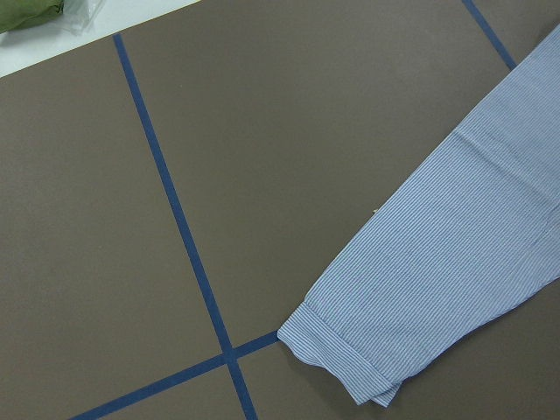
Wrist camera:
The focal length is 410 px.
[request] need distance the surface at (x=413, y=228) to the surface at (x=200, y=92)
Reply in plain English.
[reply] The segment joining the surface at (x=413, y=228) and the surface at (x=200, y=92) has a length of 277 mm.
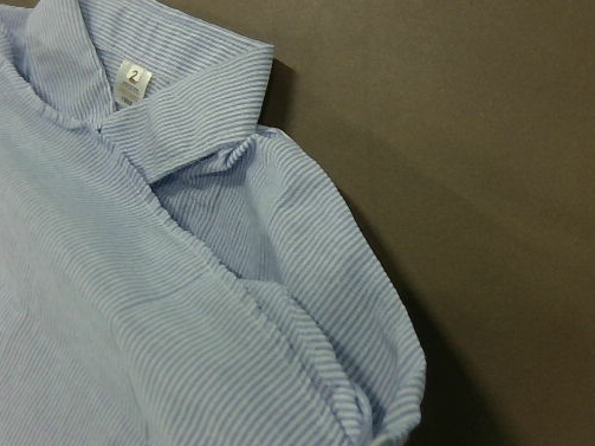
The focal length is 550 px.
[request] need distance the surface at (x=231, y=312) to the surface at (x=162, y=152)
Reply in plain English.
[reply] The segment joining the surface at (x=231, y=312) and the surface at (x=162, y=152) has a length of 96 mm.
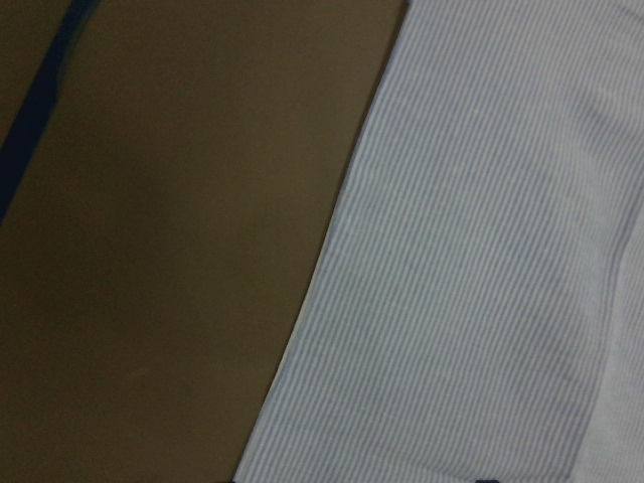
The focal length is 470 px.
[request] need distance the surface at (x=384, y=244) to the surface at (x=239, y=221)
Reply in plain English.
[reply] The segment joining the surface at (x=384, y=244) and the surface at (x=239, y=221) has a length of 58 mm.
